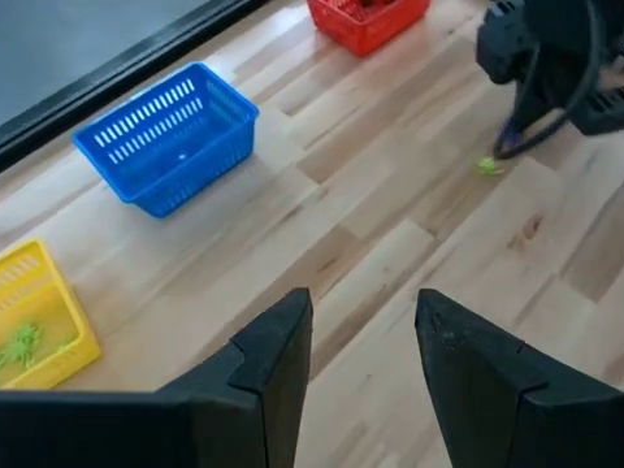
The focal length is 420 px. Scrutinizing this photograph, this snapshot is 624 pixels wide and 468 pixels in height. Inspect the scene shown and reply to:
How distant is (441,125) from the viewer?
18.16 inches

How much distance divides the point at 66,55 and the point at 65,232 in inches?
77.58

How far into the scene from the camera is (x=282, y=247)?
15.87 inches

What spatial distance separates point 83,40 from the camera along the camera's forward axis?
2035mm

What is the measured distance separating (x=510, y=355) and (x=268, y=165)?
15.91 inches

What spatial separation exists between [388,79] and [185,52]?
26.4 cm

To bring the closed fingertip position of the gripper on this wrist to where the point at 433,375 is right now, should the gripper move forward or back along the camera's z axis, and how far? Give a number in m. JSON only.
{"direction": "back", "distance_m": 0.018}

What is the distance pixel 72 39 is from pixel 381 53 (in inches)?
81.77

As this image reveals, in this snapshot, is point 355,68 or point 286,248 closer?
point 286,248

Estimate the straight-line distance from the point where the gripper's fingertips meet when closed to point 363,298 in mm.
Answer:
266

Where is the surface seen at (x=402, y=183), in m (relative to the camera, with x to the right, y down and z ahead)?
(0.093, -0.051, 0.427)

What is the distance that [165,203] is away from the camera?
41.4 centimetres

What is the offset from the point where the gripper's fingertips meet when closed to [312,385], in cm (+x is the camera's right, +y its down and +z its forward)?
(-1.4, 10.2, 22.9)

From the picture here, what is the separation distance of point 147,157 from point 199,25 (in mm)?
209

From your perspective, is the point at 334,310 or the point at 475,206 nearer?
the point at 334,310

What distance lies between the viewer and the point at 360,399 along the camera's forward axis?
330 millimetres

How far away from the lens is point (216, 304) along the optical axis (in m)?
0.380

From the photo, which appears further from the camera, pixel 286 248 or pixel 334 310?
pixel 286 248

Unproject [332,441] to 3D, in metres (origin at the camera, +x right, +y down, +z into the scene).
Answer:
(0.016, 0.157, 0.317)

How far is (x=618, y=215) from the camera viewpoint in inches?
15.27

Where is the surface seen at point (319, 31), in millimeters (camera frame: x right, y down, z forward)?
(10, -268, 557)

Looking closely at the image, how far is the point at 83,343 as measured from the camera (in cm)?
32.7

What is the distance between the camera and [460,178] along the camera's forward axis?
1.390 ft

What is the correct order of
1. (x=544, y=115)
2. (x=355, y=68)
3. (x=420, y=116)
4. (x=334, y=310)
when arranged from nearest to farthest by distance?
(x=334, y=310) → (x=544, y=115) → (x=420, y=116) → (x=355, y=68)

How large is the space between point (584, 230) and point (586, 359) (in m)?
0.124

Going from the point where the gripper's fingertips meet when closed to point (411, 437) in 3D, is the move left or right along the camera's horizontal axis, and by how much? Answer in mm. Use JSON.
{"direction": "right", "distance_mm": 60}

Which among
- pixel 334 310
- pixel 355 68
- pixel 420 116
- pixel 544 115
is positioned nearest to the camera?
pixel 334 310
